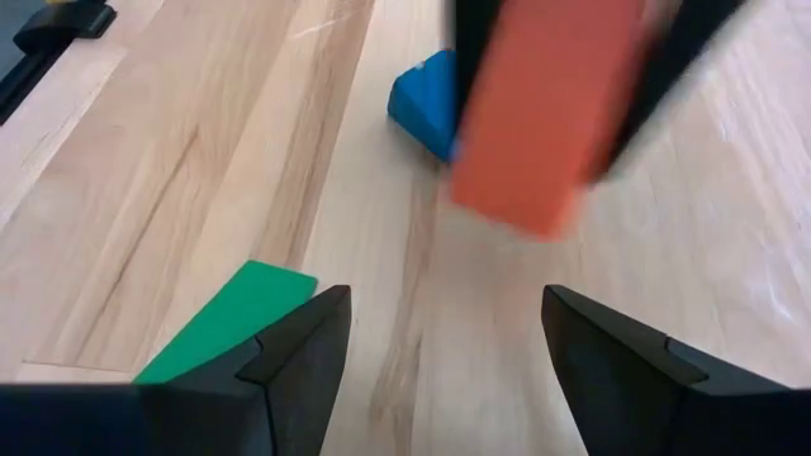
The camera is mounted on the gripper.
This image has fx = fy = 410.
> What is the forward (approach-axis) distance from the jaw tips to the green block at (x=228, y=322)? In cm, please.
1.8 centimetres
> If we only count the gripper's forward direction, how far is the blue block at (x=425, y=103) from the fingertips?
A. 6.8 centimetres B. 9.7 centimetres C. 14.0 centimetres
A
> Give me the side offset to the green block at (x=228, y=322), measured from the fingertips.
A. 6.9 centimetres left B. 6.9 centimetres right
A
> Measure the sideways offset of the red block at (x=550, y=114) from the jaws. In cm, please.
1.7 centimetres right
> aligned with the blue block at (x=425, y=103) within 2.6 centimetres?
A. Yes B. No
B
